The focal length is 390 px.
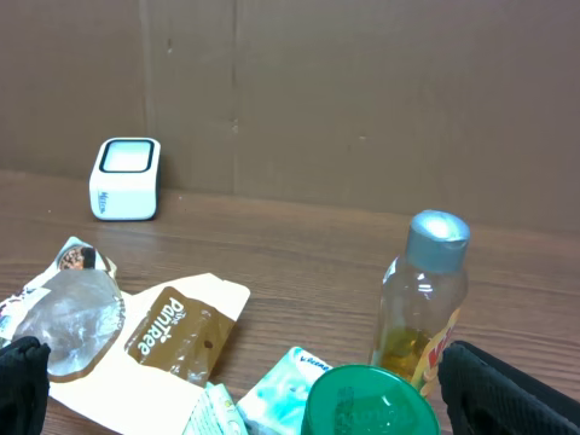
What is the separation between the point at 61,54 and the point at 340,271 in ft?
1.795

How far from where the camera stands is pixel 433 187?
60.5 centimetres

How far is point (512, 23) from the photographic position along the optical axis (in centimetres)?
50.8

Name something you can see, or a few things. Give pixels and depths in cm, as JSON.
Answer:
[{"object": "brown pouch", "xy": [174, 342], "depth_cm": 28.1}]

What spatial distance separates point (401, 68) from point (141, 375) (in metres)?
0.489

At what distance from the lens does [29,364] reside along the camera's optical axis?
8.2 cm

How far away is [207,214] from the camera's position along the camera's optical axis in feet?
1.882

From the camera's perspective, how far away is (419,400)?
20.9cm

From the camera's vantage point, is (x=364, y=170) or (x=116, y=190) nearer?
(x=116, y=190)

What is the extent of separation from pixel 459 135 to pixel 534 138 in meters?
0.095

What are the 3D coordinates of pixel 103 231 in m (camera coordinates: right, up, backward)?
(-0.251, -0.019, -0.505)

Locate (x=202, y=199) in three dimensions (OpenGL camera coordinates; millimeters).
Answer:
(-142, 28, -623)

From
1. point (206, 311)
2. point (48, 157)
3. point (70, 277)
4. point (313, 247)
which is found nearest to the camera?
point (206, 311)

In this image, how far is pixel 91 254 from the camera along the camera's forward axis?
373mm

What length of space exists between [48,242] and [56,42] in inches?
13.21

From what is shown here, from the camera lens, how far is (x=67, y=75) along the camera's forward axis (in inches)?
23.76

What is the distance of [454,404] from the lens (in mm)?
93
